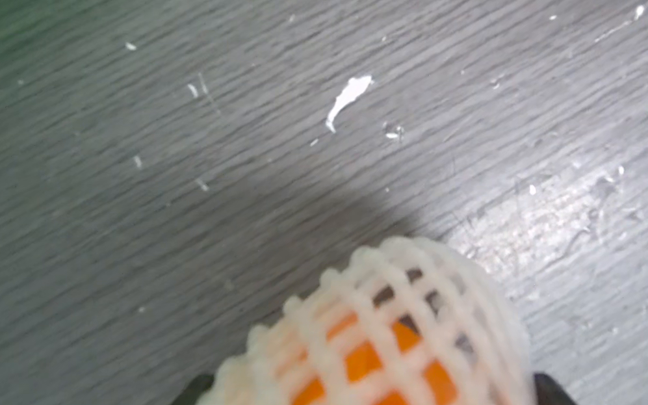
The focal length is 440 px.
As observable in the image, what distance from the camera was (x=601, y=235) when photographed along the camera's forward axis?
113 mm

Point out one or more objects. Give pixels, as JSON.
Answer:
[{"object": "white foam net", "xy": [422, 272]}]

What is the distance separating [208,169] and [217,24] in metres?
0.033

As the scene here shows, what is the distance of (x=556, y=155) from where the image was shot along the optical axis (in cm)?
10.9

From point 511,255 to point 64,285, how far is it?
112 millimetres

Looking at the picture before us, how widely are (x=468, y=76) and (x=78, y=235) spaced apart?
102 mm

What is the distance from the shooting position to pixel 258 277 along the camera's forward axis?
11.4 centimetres

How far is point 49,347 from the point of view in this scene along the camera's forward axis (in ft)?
0.382

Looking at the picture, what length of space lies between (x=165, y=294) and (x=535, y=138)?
10.1 cm

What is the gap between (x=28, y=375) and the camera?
0.386 ft

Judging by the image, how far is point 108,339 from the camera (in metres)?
0.116

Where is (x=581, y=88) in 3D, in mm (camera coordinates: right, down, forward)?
(67, -28, 106)

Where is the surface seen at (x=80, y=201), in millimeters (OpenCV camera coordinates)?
(-57, -1, 110)

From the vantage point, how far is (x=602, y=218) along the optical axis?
112mm

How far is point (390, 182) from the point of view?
110mm
